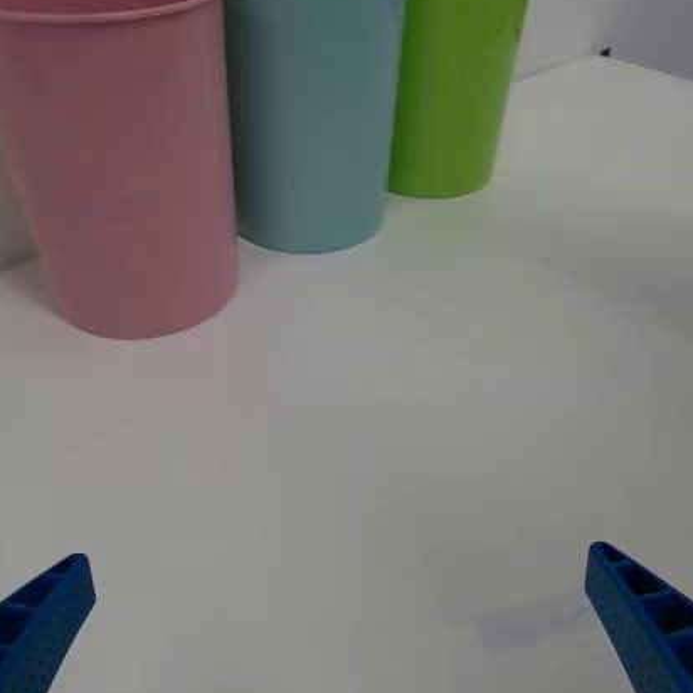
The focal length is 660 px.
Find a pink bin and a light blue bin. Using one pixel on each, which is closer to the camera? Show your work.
Pink bin: pixel (111, 111), depth ≈ 38.1 cm
Light blue bin: pixel (313, 44), depth ≈ 46.8 cm
Depths: 38.1 < 46.8
Answer: pink bin
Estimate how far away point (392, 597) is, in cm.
33.6
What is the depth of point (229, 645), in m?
0.316
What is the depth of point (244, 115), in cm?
51.6
